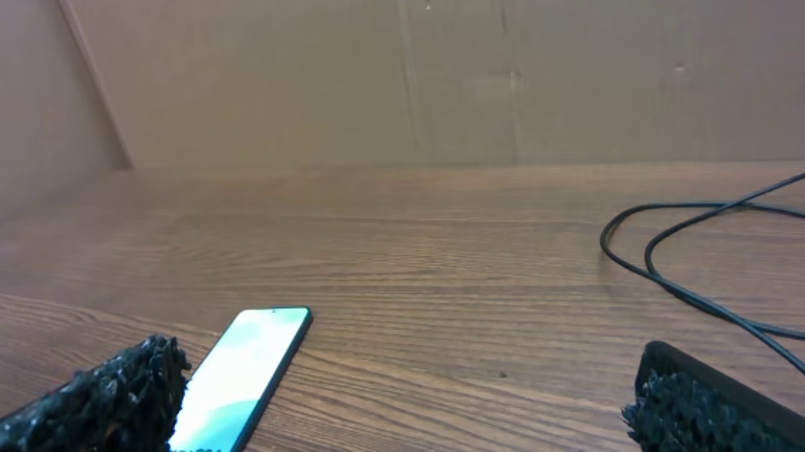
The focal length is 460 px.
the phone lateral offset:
139 millimetres to the left
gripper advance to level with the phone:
186 millimetres
